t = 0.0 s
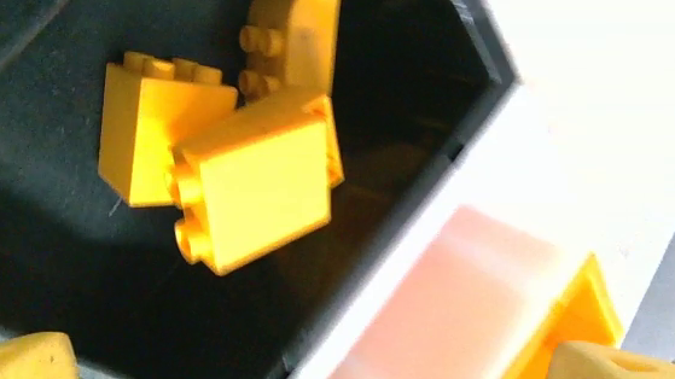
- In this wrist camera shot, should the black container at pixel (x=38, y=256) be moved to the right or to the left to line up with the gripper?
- right
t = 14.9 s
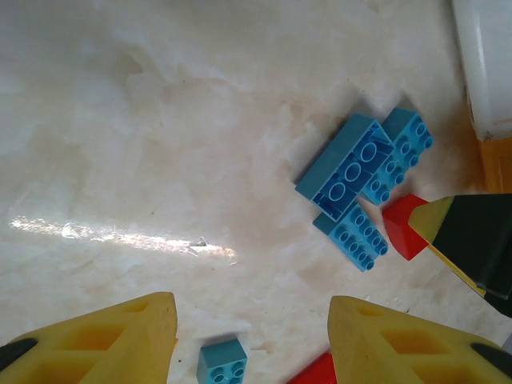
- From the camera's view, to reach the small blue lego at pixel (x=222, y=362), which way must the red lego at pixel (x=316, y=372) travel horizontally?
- left
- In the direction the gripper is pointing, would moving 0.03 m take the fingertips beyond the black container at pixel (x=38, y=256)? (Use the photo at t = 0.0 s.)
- no
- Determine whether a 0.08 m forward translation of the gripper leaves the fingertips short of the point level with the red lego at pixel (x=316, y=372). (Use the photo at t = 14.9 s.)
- yes
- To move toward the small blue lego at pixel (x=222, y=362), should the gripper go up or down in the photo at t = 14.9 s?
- down
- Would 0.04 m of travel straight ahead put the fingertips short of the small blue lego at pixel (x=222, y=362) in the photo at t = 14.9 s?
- yes
